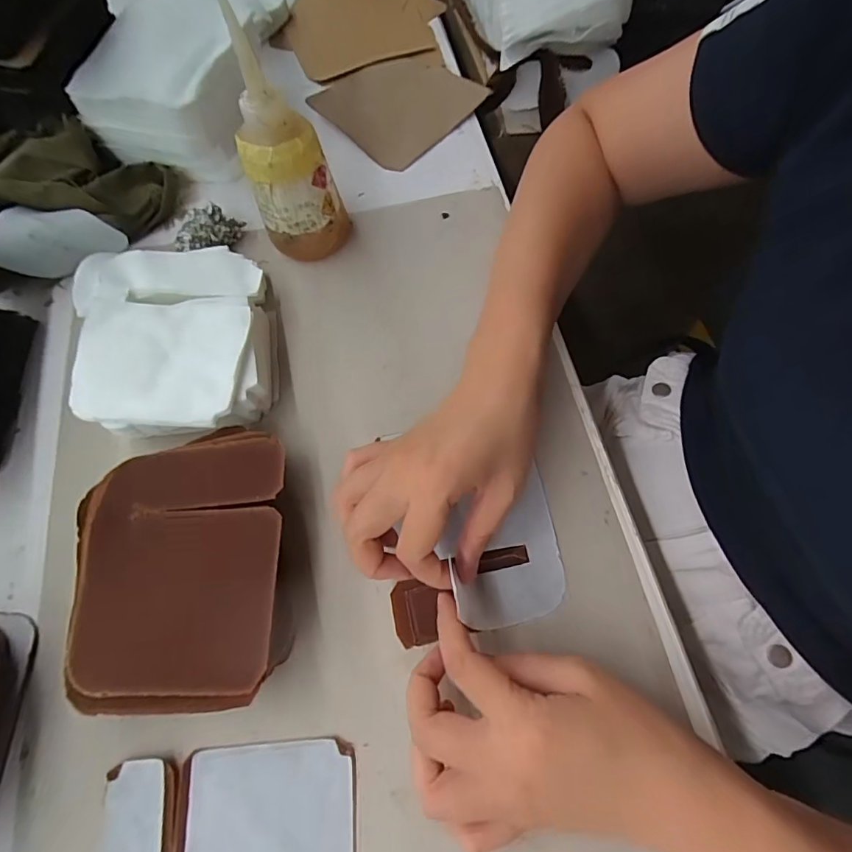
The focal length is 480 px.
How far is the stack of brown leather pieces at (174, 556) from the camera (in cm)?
29.0
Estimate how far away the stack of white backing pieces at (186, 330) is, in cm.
34.4
